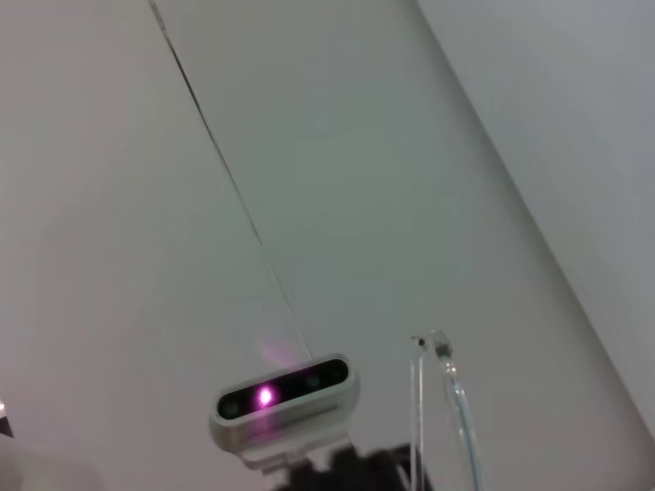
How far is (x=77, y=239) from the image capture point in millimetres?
837

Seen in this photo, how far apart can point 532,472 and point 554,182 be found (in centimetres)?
38.1

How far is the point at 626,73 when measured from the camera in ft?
1.965

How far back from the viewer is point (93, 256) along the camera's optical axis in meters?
0.834

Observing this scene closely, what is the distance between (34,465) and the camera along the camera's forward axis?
763mm

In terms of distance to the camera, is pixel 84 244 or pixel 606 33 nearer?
pixel 606 33

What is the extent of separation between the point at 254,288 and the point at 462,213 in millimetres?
314

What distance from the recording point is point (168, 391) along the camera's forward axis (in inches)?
31.52

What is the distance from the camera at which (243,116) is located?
89.5 centimetres

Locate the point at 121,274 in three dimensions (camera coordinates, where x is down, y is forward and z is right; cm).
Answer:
(3.6, 83.1, -28.4)

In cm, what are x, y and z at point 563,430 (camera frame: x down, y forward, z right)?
(24.5, 83.8, 30.7)

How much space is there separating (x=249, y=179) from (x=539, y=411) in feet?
1.671

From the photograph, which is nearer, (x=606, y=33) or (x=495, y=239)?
(x=606, y=33)

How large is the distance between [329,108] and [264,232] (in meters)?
0.208

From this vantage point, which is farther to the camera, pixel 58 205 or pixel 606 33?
pixel 58 205

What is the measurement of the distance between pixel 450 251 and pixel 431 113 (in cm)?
21.0

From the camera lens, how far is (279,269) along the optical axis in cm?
85.1

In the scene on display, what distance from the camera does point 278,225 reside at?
0.864m

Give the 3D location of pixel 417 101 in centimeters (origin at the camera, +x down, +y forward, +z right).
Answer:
(-21.6, 92.1, 12.3)

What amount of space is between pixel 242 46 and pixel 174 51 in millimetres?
98

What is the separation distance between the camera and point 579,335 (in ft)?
2.844
